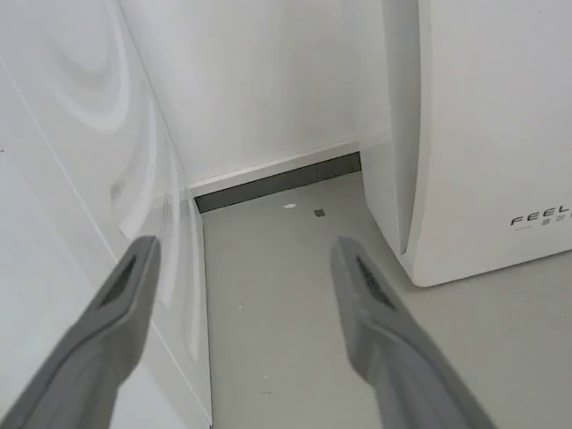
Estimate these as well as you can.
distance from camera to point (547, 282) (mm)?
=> 596 mm
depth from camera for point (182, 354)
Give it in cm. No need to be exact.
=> 45 cm
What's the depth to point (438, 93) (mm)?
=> 426 mm
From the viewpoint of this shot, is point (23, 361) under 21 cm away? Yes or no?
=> no
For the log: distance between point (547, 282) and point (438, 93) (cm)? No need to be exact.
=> 33 cm
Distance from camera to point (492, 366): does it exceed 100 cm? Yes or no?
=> no
